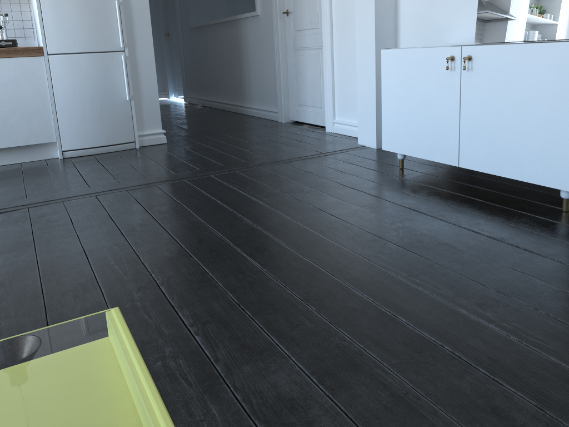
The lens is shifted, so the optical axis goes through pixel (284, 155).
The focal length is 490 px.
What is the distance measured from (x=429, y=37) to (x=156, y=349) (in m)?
2.74

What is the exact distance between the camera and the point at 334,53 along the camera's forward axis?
4.29 m

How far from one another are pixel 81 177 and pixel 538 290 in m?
2.77

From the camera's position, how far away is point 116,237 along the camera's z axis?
2129 millimetres

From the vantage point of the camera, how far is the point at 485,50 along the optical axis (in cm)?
229

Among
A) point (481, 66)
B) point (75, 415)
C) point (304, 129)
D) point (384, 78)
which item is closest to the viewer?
point (481, 66)

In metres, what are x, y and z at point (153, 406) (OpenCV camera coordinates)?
(-1.13, 2.17, 4.23)

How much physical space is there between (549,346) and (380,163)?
2.04 meters

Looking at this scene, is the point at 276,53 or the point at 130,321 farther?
the point at 276,53

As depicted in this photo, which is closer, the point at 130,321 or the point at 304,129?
the point at 130,321

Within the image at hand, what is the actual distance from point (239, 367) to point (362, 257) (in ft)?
2.40

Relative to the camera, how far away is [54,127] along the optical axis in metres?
3.87

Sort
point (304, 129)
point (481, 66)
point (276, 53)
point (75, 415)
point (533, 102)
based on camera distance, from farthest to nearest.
point (75, 415) > point (276, 53) > point (304, 129) > point (481, 66) > point (533, 102)

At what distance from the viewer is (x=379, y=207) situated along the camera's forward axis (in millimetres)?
2339

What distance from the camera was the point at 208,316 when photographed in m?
1.44

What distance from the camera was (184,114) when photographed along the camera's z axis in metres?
6.44

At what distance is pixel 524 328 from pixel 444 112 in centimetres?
145

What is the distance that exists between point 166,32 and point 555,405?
8.47 metres

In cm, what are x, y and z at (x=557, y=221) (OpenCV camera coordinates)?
(114, 28, 205)

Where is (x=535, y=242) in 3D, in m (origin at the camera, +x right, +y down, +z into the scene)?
(0.94, 0.33, 1.84)

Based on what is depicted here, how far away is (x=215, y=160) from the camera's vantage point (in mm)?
3555

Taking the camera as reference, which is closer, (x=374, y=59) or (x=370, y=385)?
(x=370, y=385)

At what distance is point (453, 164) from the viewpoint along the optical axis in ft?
8.41
